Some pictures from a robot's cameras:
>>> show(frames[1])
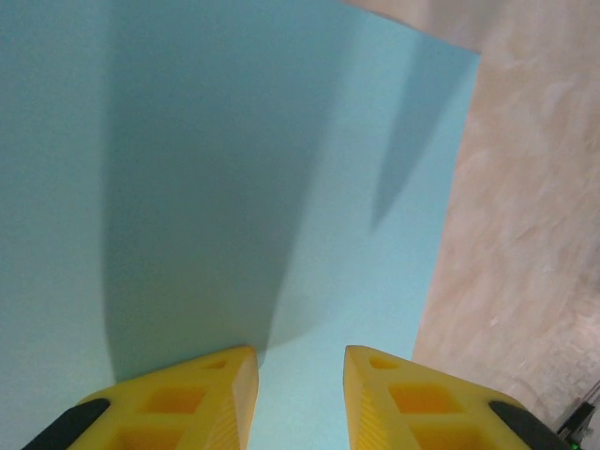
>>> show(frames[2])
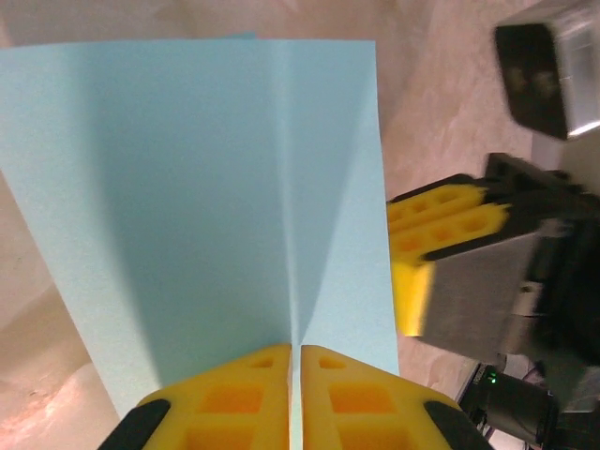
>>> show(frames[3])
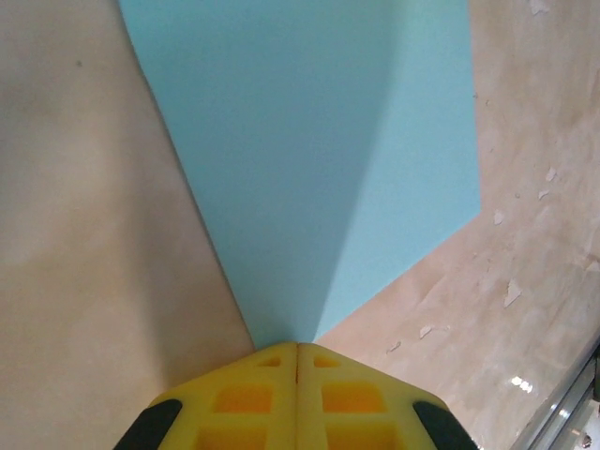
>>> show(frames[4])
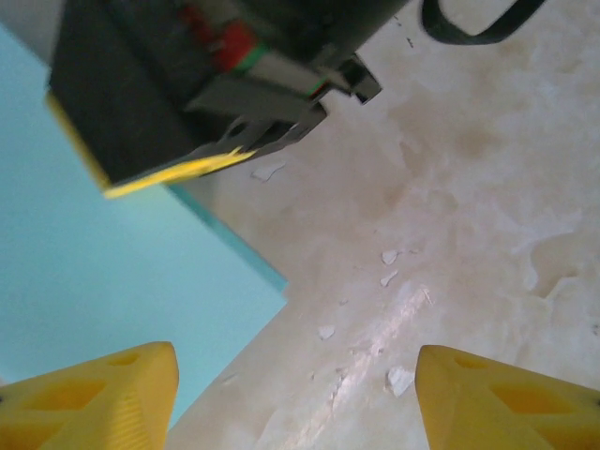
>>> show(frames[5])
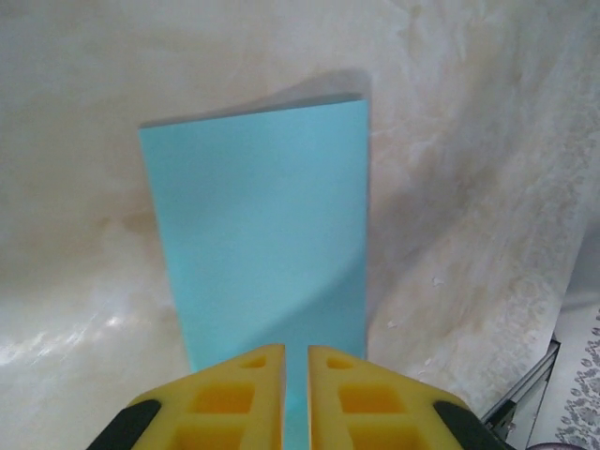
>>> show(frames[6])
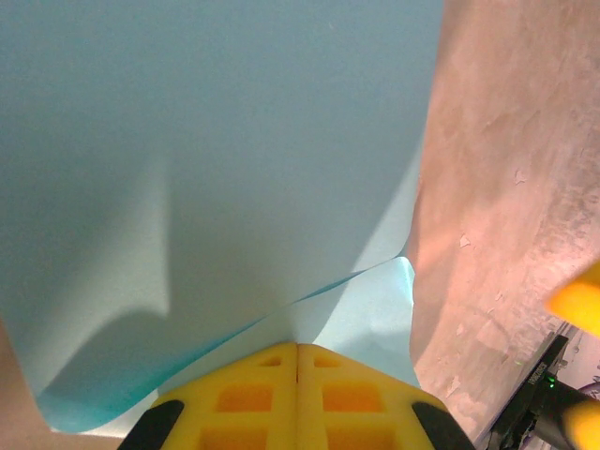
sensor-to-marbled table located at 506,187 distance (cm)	16.5
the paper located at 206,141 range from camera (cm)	6.1
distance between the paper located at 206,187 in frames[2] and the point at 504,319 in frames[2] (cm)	11.5
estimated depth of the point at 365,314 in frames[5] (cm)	20.8
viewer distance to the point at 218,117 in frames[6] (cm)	6.2
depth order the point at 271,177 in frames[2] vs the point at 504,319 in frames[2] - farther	point at 504,319 in frames[2]
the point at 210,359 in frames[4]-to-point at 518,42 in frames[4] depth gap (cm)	7.4
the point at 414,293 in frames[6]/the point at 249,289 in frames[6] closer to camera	point at 249,289 in frames[6]
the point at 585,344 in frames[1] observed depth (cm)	33.6
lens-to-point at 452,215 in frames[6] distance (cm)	13.4
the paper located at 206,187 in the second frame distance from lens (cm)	8.5
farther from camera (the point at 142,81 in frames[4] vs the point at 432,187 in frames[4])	point at 432,187 in frames[4]
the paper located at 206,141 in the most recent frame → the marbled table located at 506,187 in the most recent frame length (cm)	15.2
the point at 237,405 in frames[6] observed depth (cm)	7.2
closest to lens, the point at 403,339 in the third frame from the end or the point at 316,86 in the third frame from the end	point at 316,86 in the third frame from the end
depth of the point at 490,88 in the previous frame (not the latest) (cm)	23.5
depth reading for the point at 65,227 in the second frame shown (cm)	8.5
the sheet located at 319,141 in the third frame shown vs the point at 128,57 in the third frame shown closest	point at 128,57 in the third frame shown
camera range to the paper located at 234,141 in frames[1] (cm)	7.2
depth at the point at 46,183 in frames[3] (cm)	5.7
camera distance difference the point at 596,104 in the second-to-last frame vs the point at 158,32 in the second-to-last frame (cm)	29.9
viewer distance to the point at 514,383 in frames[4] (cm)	7.1
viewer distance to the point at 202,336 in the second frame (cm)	9.3
